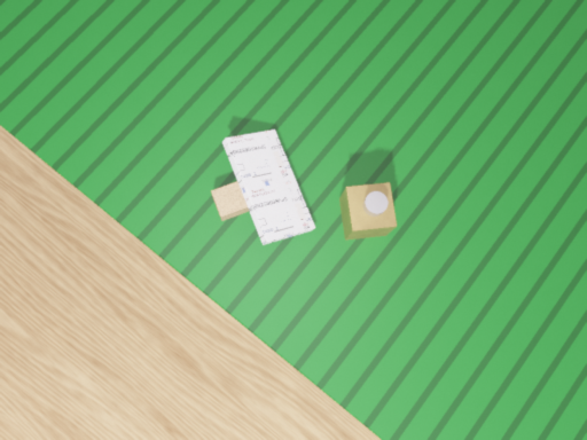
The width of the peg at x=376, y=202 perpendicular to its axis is 33 mm.
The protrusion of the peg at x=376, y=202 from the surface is 19 mm.
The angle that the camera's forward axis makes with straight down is 13 deg.
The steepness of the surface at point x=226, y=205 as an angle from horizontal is 0 deg.
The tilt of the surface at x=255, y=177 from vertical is 65 deg.
